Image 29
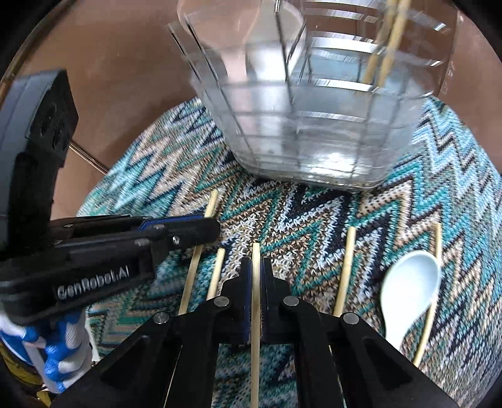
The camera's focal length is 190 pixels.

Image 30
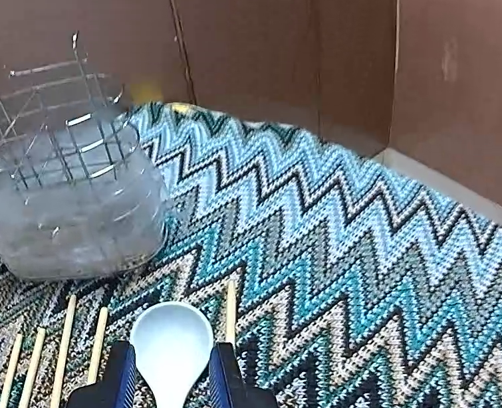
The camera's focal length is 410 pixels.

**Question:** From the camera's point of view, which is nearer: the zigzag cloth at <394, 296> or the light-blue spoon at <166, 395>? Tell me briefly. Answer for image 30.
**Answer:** That's the light-blue spoon.

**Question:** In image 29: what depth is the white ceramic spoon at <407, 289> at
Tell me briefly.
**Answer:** I'd say 3.6 inches.

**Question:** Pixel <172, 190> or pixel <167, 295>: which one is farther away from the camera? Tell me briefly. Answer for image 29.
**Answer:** Pixel <172, 190>, I'd say.

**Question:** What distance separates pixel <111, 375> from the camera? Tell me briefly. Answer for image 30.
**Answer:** About 3.6 inches from the camera.

